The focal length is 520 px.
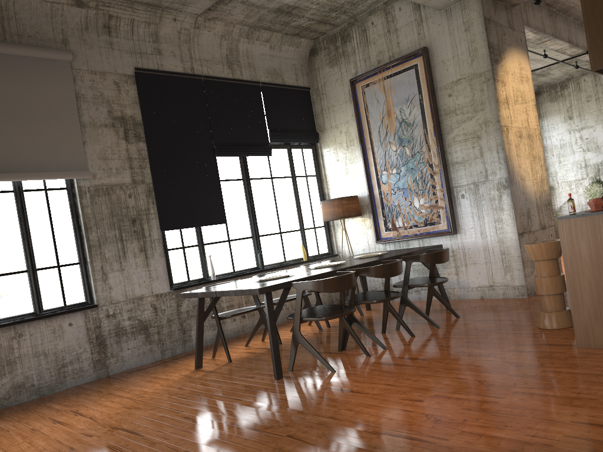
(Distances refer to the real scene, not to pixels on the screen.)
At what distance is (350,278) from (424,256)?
1.58 metres

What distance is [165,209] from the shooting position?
317 inches

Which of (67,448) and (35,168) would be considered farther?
(35,168)

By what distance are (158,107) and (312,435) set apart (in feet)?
19.7

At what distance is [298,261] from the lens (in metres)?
9.91

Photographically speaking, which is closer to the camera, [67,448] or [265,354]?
[67,448]

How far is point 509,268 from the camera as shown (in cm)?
808

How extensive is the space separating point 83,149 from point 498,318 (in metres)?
6.04

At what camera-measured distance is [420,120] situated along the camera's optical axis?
8808 millimetres

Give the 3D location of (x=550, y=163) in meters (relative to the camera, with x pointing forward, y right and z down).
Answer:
(18.09, 8.64, -2.76)

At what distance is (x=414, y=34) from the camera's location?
8.74 metres

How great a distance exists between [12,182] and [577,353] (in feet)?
22.2

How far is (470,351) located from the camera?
547 cm

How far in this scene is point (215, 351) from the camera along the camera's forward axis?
23.6 feet

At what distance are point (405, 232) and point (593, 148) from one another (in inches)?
446

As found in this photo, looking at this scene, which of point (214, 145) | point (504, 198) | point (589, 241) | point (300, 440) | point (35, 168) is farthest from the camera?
point (214, 145)

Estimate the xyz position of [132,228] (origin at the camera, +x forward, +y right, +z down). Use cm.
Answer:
(763, -247, -22)

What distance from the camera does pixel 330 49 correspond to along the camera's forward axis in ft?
33.1

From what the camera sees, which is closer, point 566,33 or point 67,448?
point 67,448

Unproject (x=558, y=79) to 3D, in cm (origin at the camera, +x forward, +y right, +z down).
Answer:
(1735, 855, -544)

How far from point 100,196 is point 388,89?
515 cm

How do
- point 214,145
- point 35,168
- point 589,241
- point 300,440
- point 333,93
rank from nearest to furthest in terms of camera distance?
point 300,440, point 589,241, point 35,168, point 214,145, point 333,93

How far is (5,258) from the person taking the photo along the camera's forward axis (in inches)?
258
